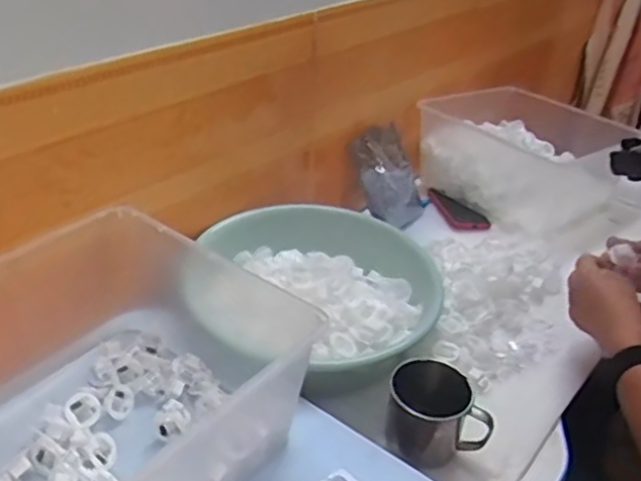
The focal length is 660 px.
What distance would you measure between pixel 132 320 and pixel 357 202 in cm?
45.2

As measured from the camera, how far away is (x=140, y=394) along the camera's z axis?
65.7 cm

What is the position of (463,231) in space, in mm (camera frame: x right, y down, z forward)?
(231, -14, 1061)

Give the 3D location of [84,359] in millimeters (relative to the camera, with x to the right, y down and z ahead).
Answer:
(-242, 122, 674)

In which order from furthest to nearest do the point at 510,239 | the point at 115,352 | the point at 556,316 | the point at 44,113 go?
1. the point at 510,239
2. the point at 556,316
3. the point at 115,352
4. the point at 44,113

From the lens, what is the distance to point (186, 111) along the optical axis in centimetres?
72.6

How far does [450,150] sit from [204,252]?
616 mm

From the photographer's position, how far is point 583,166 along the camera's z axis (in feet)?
3.831

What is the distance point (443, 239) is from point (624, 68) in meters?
1.419

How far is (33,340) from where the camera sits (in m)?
0.658

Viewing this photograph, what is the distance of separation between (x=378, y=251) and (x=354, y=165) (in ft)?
0.624

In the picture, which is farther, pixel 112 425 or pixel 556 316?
pixel 556 316

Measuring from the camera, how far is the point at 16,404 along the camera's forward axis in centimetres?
64.2

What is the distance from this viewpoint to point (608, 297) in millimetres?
755

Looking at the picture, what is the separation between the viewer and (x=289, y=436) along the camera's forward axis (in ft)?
2.095

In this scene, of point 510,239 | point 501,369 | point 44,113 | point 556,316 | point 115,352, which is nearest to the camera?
point 44,113

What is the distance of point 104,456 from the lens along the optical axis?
0.588 meters

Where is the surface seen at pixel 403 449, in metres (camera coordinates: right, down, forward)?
(0.087, 0.217, 0.685)

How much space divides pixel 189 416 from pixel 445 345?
0.327 metres

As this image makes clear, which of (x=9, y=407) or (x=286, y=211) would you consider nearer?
(x=9, y=407)

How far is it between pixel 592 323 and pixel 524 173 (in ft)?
1.511

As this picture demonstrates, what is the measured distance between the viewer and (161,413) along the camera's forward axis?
2.049 ft
